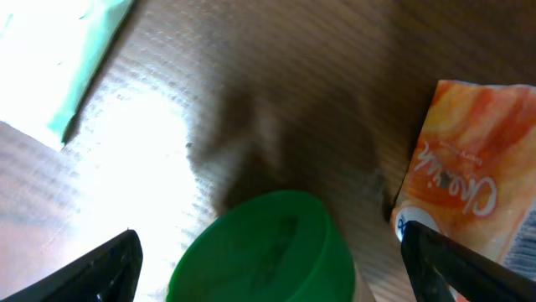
### how far sideways is the orange packet from the tool tip
[cm] Answer in JSON. Positive means right.
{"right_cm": 6.6}

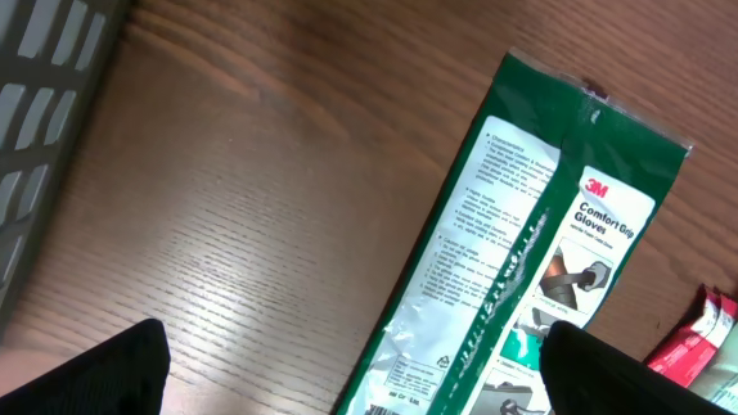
### how far sideways is the teal pack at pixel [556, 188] from the tool tip
[cm] Answer in JSON. Positive means right.
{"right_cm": 12.6}

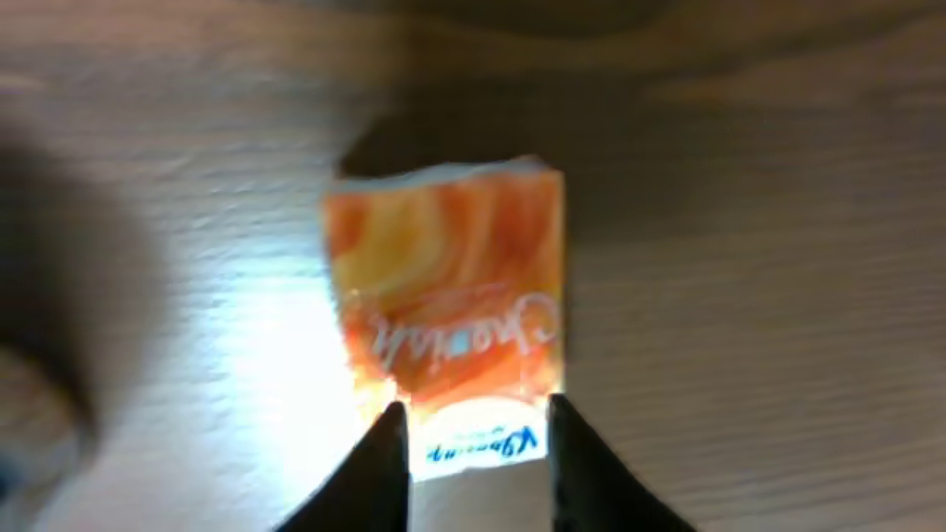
### how far sideways is the packet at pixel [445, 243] from the tool tip
[cm] Answer in JSON. Count right as positive.
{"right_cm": -0.5}

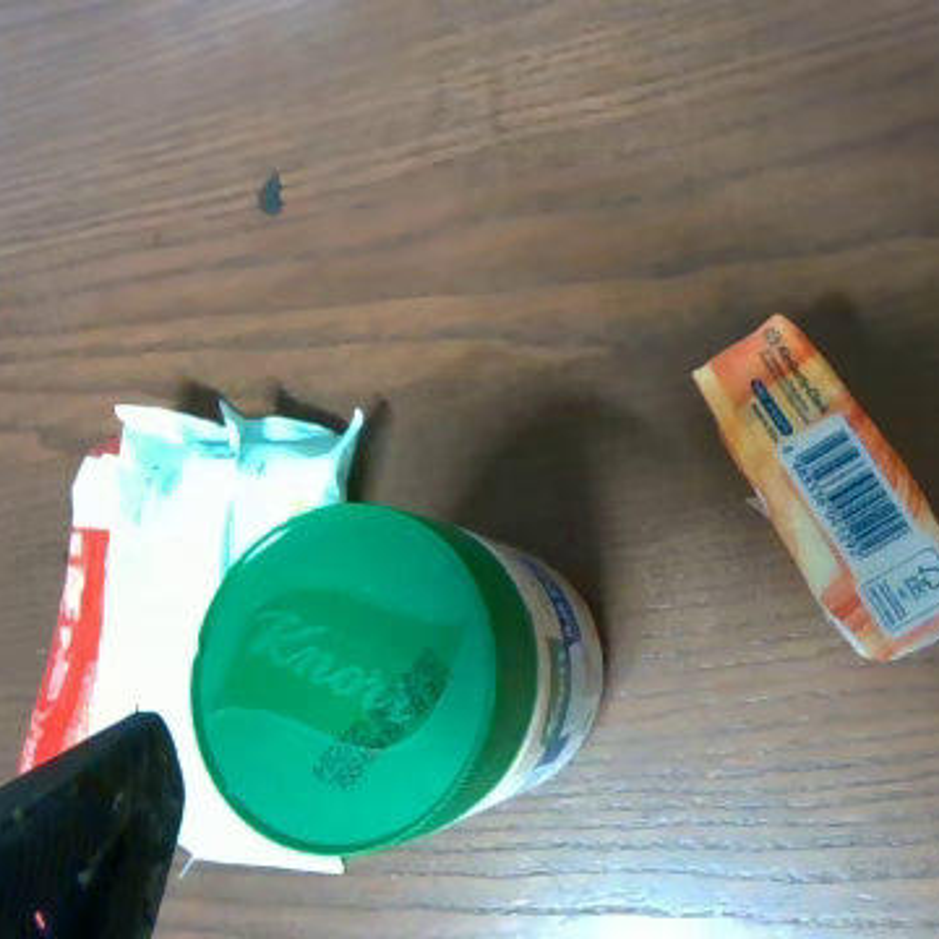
### how far sideways is the orange packet from the tool tip
[cm] Answer in JSON. Positive means right.
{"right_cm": 5.2}

